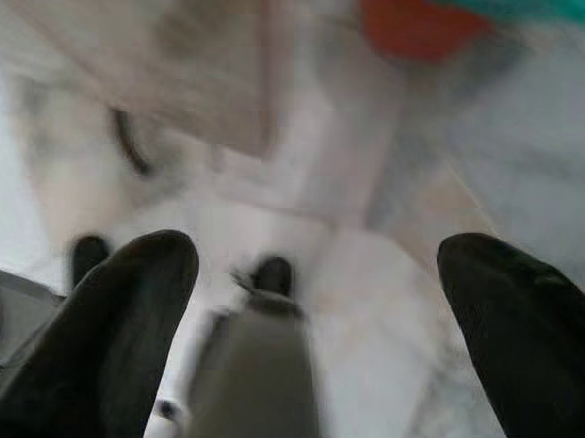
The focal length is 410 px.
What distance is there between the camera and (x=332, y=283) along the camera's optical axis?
2.058 feet

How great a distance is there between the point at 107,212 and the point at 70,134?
132 mm

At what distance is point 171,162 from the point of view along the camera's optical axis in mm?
616

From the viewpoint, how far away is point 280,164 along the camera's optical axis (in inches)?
24.39

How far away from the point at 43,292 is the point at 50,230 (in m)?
0.305

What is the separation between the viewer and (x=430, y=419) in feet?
2.083

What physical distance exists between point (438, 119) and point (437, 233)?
17.3cm

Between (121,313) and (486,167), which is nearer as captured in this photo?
(121,313)

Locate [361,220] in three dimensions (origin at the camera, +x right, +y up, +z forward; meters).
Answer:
(0.106, -0.002, 0.624)

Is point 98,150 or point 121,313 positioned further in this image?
point 98,150

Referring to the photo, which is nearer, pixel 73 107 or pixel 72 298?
pixel 72 298

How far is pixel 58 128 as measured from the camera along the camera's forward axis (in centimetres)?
61.5

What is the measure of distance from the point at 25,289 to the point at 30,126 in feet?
1.231

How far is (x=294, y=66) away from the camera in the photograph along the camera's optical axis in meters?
0.616

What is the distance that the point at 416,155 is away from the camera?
0.620 metres

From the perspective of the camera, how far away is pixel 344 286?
627 millimetres

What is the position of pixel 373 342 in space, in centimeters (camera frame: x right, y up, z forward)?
(12.7, -19.2, 63.0)

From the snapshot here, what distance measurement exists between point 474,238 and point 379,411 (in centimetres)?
62.4

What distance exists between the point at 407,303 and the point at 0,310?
1.692ft

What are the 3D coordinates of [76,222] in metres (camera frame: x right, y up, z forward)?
(-0.332, -0.005, 0.621)

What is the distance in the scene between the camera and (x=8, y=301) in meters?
0.330
